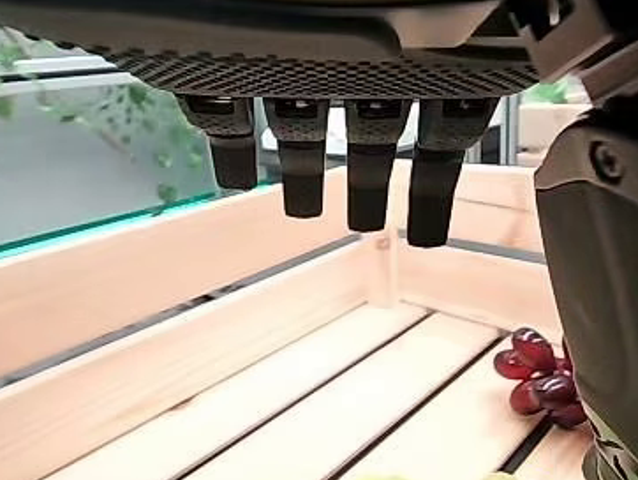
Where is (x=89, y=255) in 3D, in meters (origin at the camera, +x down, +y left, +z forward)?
(0.009, 0.133, 0.317)

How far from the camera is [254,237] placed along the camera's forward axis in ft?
1.285

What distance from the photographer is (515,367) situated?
12.46 inches

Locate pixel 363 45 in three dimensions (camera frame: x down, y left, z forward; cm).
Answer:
(-2.3, -0.5, 6.4)

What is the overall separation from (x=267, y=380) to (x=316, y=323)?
72 millimetres

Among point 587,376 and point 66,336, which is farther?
point 66,336

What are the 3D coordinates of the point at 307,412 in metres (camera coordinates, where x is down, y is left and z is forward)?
(0.106, 0.006, 0.332)

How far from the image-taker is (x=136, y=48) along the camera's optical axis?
67 mm

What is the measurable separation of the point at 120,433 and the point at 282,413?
0.322 ft

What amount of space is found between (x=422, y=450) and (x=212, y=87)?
0.256 m

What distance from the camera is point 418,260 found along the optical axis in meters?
0.439

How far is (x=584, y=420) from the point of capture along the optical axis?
0.285 m

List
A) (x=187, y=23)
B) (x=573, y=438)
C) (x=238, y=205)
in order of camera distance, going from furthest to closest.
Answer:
(x=238, y=205), (x=573, y=438), (x=187, y=23)

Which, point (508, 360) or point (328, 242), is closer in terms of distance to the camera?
point (508, 360)

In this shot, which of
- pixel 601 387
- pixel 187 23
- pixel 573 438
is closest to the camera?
pixel 187 23

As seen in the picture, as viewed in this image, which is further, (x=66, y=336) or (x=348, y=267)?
(x=348, y=267)

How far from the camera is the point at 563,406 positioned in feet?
0.945

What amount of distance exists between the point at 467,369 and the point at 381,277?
0.393 feet

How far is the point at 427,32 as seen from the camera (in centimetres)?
6.3

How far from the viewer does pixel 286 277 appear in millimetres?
406

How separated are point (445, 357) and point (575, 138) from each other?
322mm

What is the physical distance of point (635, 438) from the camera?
82 mm

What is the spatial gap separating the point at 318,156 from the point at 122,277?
0.219 meters
